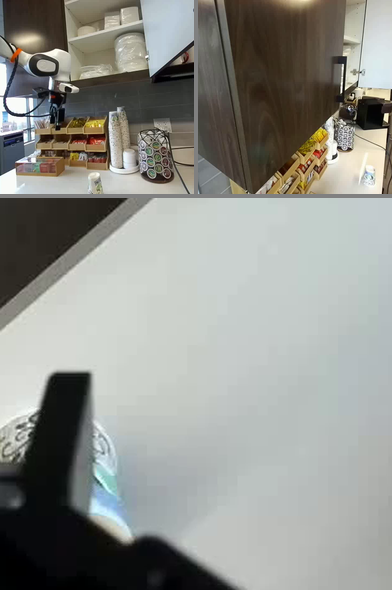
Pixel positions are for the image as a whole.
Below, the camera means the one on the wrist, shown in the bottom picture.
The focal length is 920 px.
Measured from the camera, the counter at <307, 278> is 58.4 centimeters away.
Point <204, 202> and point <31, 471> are 44.1 centimeters apart.
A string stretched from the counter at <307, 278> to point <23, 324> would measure 18.1 centimeters.
